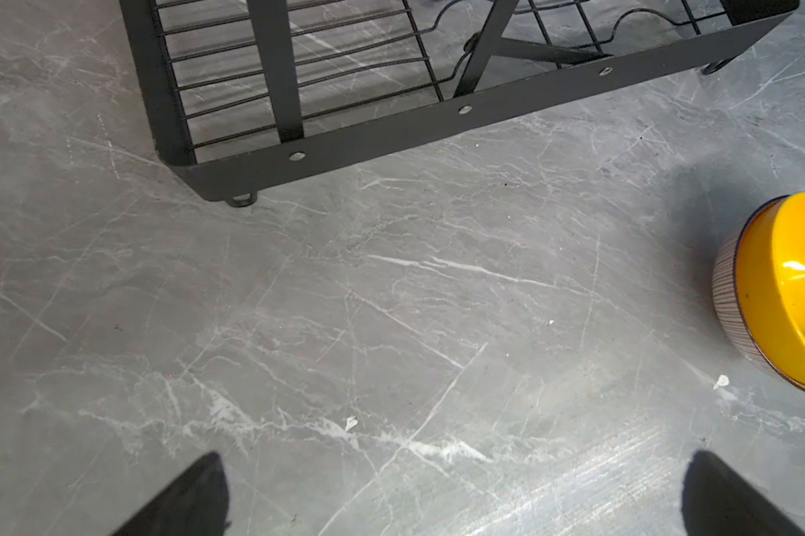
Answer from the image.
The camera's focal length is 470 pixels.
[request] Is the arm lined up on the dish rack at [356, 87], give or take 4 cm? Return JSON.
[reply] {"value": false}
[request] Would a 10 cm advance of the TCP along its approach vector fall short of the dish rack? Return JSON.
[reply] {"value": true}
